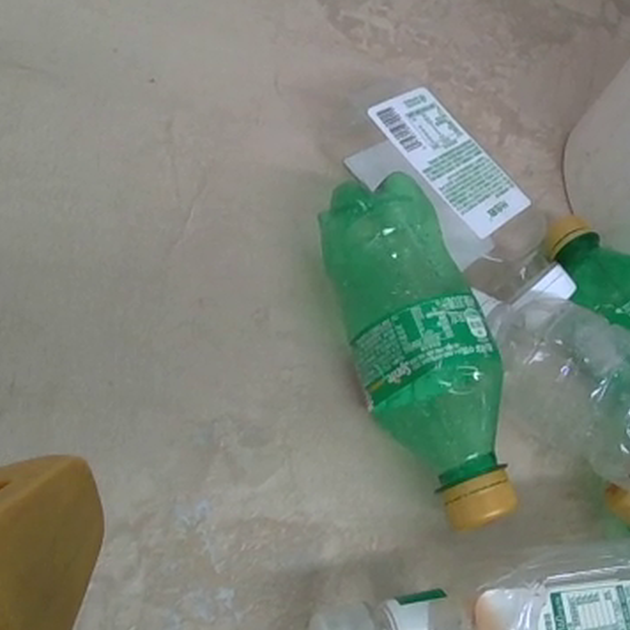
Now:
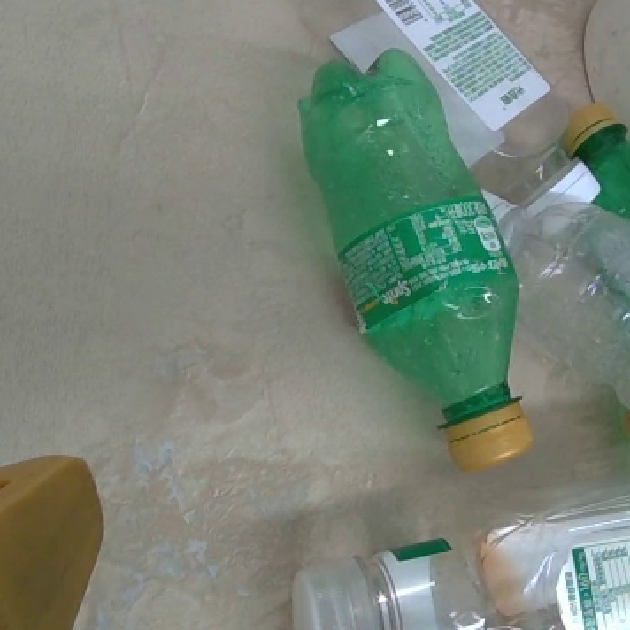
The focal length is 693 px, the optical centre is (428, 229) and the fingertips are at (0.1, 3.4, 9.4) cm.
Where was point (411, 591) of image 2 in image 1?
out of view
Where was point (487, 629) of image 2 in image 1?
out of view
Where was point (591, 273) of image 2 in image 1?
[564, 357]
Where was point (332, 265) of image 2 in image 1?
[345, 352]
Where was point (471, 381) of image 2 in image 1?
[463, 448]
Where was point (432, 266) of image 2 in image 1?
[429, 349]
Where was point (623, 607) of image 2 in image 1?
out of view
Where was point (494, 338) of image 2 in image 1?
[482, 412]
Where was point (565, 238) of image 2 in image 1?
[542, 327]
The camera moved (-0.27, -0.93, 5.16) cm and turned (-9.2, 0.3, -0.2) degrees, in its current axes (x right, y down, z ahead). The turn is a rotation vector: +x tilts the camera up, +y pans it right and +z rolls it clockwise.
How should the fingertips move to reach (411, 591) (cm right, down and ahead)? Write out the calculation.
Same point in image 1: out of view, so can't triangulate
Depth: about 20.7 cm
Right of the camera: about -0.5 cm
Down from the camera: about 11.0 cm
Offset = (right, down, depth) - fingertips = (-0.5, 11.0, 20.7) - (0.1, 3.4, 9.4) = (-0.6, 7.6, 11.3) cm
Between the fingers? no
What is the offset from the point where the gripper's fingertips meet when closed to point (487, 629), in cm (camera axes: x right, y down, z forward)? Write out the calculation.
Same point in image 1: out of view, so can't triangulate
Depth: about 21.0 cm
Right of the camera: about 1.8 cm
Down from the camera: about 12.3 cm
Offset = (right, down, depth) - fingertips = (1.8, 12.3, 21.0) - (0.1, 3.4, 9.4) = (1.7, 8.9, 11.6) cm
Between the fingers? no
